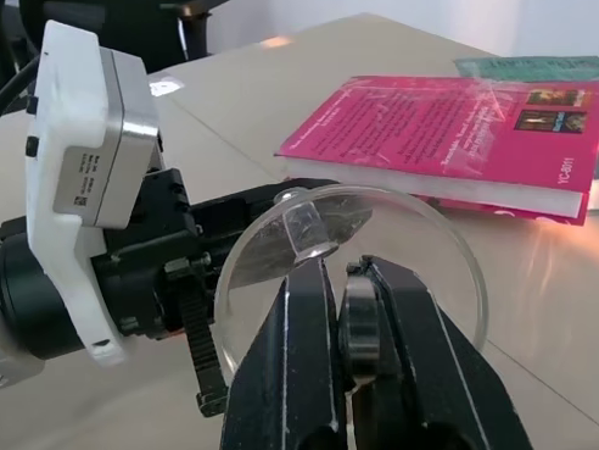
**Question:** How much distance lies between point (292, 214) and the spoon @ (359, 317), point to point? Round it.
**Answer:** Taking depth into account, point (292, 214) and the spoon @ (359, 317) are 3 inches apart.

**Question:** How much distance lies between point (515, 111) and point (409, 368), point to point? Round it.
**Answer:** Taking depth into account, point (515, 111) and point (409, 368) are 15 inches apart.

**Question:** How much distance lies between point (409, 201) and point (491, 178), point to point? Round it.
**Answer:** Taking depth into account, point (409, 201) and point (491, 178) are 8 inches apart.

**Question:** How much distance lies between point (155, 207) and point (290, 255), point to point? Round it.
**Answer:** Taking depth into account, point (155, 207) and point (290, 255) are 2 inches apart.

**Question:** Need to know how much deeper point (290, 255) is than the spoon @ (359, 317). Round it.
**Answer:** Subtracting the depth of the spoon @ (359, 317) from that of point (290, 255) gives 3 inches.

